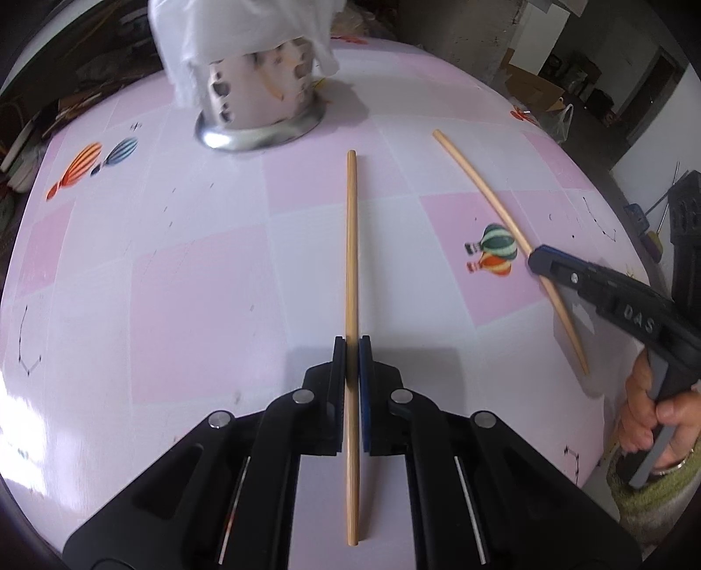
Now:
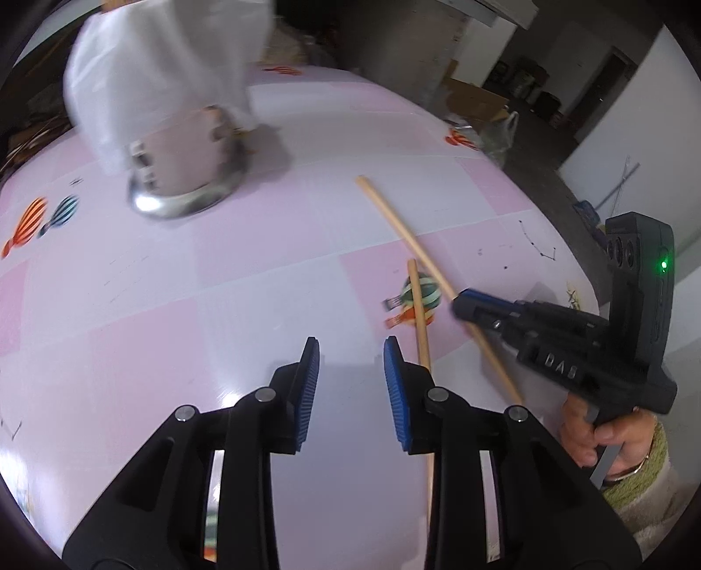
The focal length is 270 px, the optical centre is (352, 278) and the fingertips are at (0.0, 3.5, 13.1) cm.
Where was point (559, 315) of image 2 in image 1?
[628, 280]
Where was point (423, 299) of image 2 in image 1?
[500, 250]
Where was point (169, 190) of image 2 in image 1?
[242, 124]
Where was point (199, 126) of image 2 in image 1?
[283, 60]
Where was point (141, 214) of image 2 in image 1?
[208, 148]
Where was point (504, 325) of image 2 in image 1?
[582, 278]
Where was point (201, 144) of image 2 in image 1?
[282, 79]
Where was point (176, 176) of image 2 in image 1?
[251, 108]
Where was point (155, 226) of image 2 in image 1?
[222, 159]
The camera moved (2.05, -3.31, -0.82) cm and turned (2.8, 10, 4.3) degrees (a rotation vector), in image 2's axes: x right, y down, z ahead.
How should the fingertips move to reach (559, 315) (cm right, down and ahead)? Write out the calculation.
Match in image 1: (628, 280)
Lens distortion: too large to triangulate
Depth ≈ 15.7 cm
Right of the camera ≈ 15.5 cm
Down from the camera ≈ 2.8 cm
From the fingertips = (right, down, depth) − fingertips = (15.5, 2.8, 15.7) − (0.0, 3.5, 13.1) = (15.5, -0.7, 2.6) cm
Would the fingertips close on that exact spot? no
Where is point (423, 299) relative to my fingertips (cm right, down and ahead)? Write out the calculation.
Match in image 1: (500, 250)
Lens distortion: too large to triangulate
Depth ≈ 19.3 cm
Right of the camera = (x − centre x) × depth ÷ focal length = (423 − 352) × 19.3 ÷ 270 = 5.1 cm
Down from the camera = (y − centre y) × depth ÷ focal length = (299 − 278) × 19.3 ÷ 270 = 1.5 cm
From the fingertips = (right, down, depth) − fingertips = (5.1, 1.5, 19.3) − (0.0, 3.5, 13.1) = (5.1, -2.0, 6.2) cm
Would the fingertips close on that exact spot? no
